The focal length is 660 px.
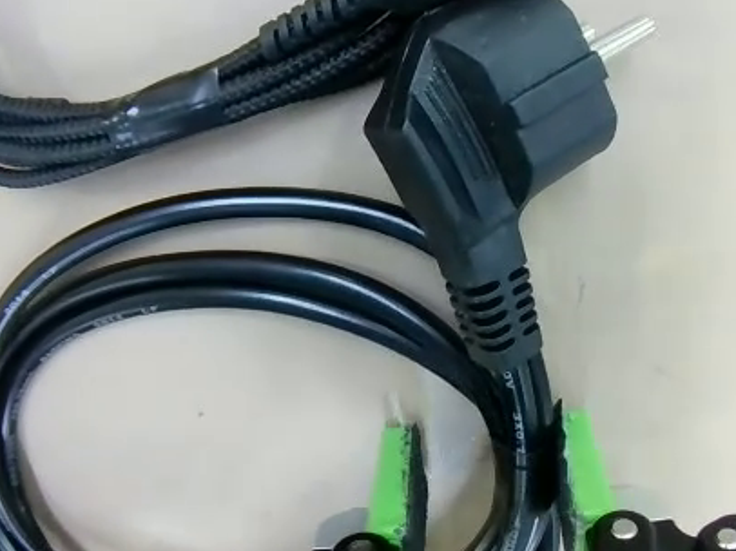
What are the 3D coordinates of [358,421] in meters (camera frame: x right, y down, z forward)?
(-0.003, 0.036, 0.160)

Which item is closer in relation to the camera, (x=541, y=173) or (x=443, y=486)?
(x=541, y=173)

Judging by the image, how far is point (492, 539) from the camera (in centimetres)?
15.4

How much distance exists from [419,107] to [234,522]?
0.128 m

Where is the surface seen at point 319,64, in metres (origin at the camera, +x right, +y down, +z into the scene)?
(-0.009, -0.040, 0.120)

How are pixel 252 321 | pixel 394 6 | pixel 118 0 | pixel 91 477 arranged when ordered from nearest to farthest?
1. pixel 394 6
2. pixel 118 0
3. pixel 252 321
4. pixel 91 477

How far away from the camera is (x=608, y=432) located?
6.13 inches

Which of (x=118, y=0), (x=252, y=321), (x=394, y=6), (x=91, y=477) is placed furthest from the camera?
(x=91, y=477)

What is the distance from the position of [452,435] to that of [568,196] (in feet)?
0.213

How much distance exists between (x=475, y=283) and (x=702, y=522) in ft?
0.376

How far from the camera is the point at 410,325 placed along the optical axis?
0.144 metres

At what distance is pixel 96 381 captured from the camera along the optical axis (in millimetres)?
162

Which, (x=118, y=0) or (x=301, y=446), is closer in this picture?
(x=118, y=0)

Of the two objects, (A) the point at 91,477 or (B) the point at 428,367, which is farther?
(A) the point at 91,477

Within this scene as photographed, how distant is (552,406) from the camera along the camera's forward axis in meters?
0.140

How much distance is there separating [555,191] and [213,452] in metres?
0.108

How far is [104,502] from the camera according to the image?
0.577 ft

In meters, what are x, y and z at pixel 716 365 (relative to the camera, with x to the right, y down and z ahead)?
(0.087, 0.022, 0.148)

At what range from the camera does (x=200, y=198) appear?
140 millimetres

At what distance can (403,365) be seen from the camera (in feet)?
0.503

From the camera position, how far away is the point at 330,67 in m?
0.120

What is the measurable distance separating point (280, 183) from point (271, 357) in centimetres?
4.2

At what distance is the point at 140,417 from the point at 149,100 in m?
0.085
